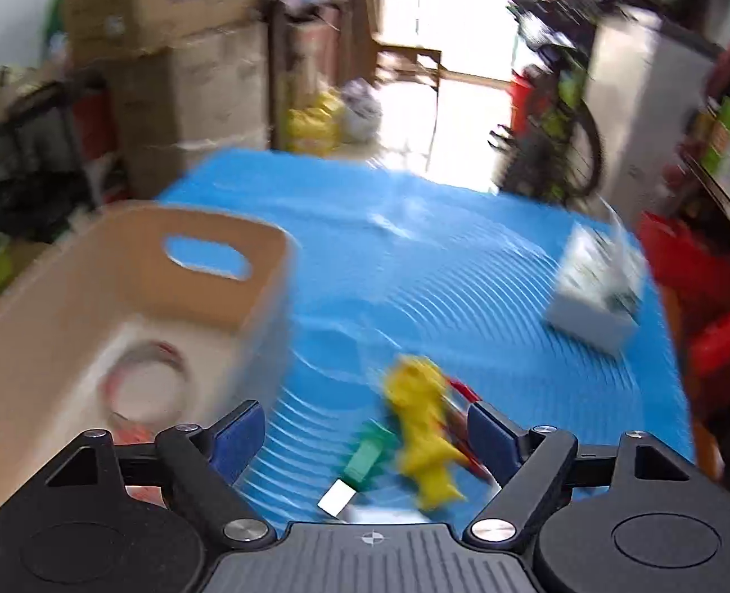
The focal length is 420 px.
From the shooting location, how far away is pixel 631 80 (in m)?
1.075

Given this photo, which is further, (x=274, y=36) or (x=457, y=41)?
(x=457, y=41)

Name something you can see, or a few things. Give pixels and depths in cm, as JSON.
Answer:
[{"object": "yellow toy", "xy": [423, 432], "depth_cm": 27.4}, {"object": "tissue box", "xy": [597, 292], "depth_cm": 34.8}, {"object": "bin", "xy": [94, 283], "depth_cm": 31.7}]

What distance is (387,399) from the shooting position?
0.301 meters

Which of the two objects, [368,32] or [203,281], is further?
[368,32]

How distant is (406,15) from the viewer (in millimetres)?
2501

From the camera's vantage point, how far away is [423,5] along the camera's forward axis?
2441 mm

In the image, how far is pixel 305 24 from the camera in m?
1.310

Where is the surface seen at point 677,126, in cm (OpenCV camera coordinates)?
(98.5, -55.3, 97.7)

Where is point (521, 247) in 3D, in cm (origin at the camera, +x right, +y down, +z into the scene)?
(18.9, -6.0, 48.3)

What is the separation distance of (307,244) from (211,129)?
0.707 m

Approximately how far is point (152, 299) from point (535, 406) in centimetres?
35.8

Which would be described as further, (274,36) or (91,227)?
(274,36)

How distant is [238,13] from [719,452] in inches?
57.90

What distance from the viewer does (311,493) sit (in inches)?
10.46

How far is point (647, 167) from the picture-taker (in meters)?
1.120

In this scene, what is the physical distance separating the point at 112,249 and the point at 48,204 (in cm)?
79.4

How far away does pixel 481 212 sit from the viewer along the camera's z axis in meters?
0.536
